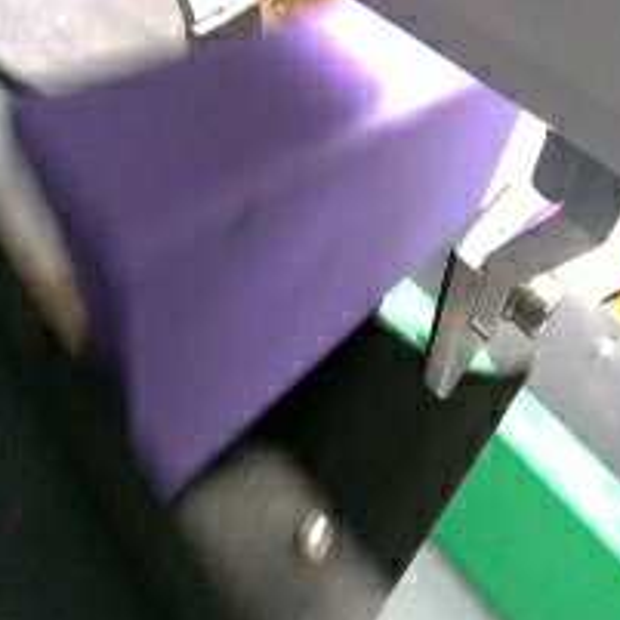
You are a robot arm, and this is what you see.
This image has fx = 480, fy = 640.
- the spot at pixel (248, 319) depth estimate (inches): 3.7
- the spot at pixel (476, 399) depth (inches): 5.5
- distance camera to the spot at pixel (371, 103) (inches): 3.9
